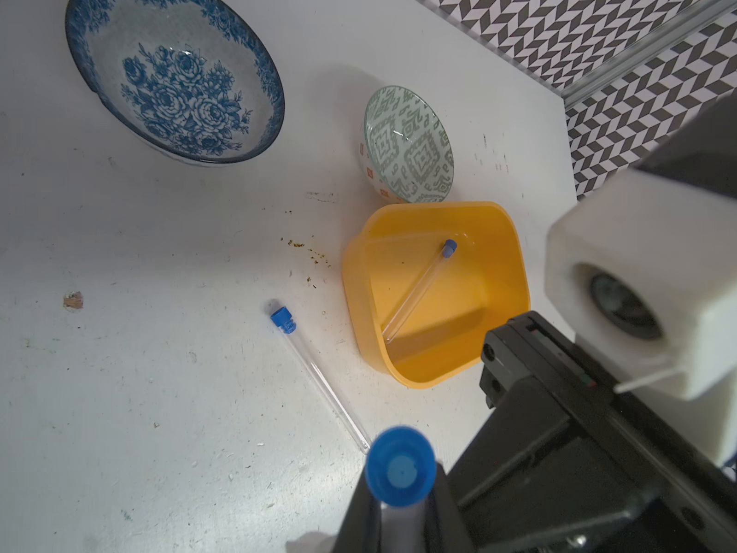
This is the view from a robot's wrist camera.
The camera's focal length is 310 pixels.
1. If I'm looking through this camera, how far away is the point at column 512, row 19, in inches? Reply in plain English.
The z-distance from the camera to the point at column 512, row 19 is 20.9 inches.
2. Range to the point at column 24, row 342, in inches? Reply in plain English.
The point at column 24, row 342 appears at a camera distance of 8.0 inches.
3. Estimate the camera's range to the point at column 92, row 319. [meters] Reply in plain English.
Seen from the camera, the point at column 92, row 319 lies at a depth of 0.222 meters.
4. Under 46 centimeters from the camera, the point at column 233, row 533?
Yes.
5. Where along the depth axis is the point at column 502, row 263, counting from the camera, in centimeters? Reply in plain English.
The point at column 502, row 263 is at a depth of 42.8 centimeters.
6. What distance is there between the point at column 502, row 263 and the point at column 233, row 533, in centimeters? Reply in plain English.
In the real scene, the point at column 502, row 263 and the point at column 233, row 533 are separated by 40.9 centimeters, point to point.
